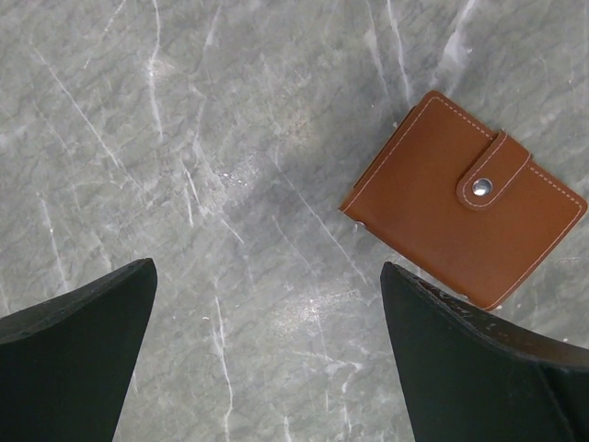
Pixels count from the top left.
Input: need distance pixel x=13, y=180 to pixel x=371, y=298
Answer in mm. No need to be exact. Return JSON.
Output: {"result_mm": 244}
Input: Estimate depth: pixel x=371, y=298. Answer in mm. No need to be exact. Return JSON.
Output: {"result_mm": 248}
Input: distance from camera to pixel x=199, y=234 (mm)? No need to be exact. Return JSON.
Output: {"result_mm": 249}
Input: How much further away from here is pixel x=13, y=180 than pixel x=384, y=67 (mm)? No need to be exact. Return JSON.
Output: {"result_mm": 38}
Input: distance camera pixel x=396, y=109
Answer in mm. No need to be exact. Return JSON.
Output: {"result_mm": 220}
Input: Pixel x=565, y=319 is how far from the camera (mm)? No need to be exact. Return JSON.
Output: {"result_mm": 238}
